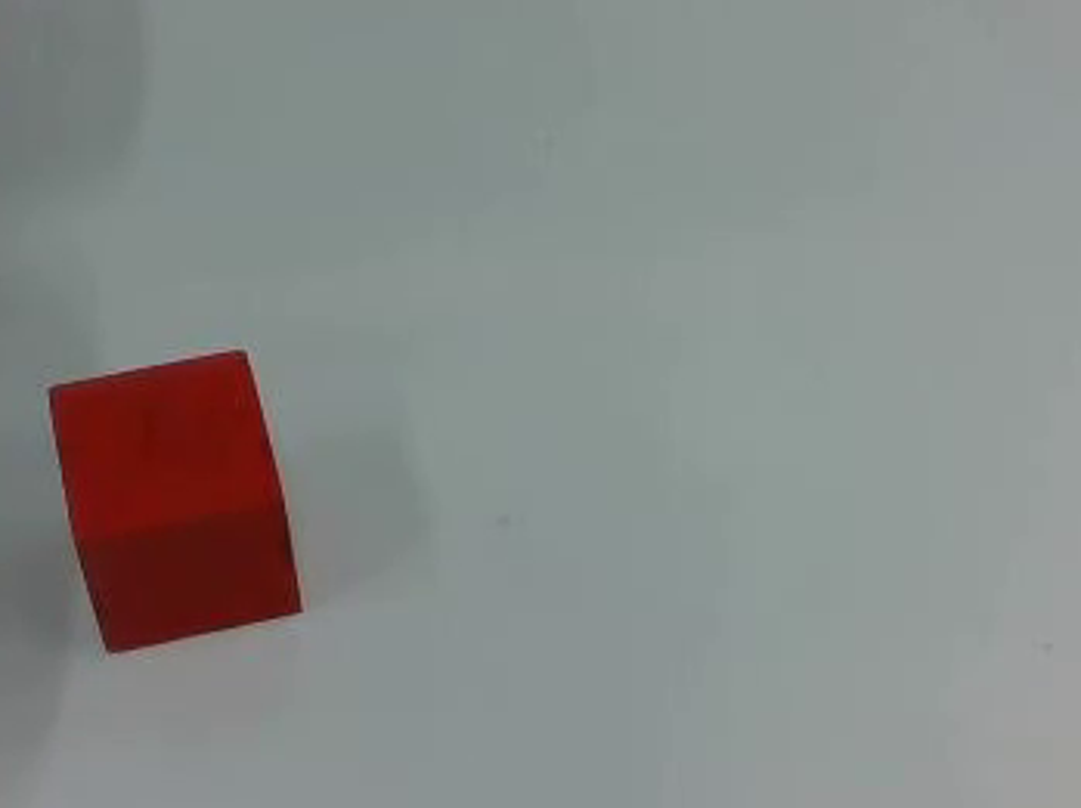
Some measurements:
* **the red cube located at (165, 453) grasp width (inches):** 1.9
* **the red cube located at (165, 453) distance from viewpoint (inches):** 17.4
